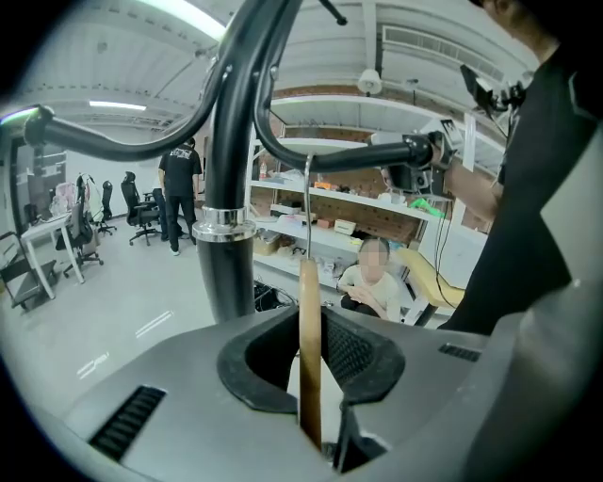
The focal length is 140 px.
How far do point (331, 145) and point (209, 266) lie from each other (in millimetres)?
1279

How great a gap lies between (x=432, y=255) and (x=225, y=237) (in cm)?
108.9

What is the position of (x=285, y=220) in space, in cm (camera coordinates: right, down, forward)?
(-19.0, -18.2, 147.4)

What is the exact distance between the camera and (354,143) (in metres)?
1.00

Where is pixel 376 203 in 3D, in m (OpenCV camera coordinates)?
(0.590, -0.280, 1.071)

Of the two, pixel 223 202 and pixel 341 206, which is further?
pixel 341 206

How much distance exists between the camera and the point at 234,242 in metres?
0.11

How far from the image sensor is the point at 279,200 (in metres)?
2.02

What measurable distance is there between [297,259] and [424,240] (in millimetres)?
1317

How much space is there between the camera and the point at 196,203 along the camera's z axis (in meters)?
2.62

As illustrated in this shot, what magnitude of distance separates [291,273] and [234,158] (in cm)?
153.2

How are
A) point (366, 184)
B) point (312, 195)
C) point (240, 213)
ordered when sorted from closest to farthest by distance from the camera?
point (240, 213) < point (366, 184) < point (312, 195)

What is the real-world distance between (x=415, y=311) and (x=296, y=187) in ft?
5.77

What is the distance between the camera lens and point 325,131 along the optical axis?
1.54 meters

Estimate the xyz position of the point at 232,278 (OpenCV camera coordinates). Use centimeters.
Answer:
(-6.4, 3.6, 11.7)

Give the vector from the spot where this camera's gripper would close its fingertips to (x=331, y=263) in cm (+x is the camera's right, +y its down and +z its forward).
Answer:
(30.2, 23.4, 148.2)

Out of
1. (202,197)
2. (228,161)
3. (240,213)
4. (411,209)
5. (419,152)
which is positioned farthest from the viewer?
(202,197)

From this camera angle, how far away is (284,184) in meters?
1.32

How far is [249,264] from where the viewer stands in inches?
5.03

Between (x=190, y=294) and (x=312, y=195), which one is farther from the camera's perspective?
(x=312, y=195)

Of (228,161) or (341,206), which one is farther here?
(341,206)

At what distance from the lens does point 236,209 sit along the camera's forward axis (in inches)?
4.20

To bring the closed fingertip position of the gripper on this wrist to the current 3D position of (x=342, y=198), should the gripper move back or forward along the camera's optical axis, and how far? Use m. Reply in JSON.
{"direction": "forward", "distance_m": 1.054}

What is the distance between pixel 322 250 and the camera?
190.8cm

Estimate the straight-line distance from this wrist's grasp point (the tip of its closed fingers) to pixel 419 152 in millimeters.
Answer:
273

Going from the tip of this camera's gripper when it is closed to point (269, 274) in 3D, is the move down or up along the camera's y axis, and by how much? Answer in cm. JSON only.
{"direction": "down", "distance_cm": 38.4}

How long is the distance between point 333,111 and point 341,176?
0.76m
